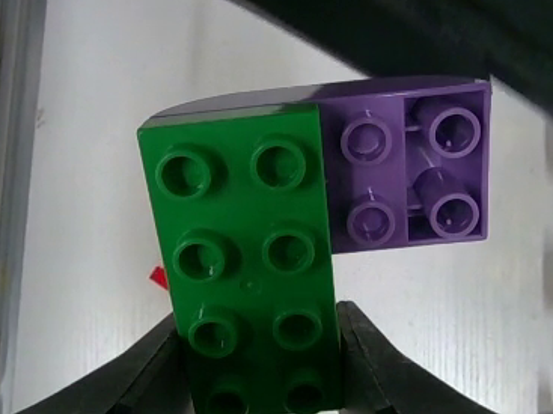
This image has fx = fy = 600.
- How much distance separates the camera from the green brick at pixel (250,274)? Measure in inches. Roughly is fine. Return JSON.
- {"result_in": 4}
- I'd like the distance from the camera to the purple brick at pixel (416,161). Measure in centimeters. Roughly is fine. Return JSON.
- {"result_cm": 12}
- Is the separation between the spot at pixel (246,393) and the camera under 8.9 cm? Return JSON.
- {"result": false}
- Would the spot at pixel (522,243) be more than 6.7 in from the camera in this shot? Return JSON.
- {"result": true}
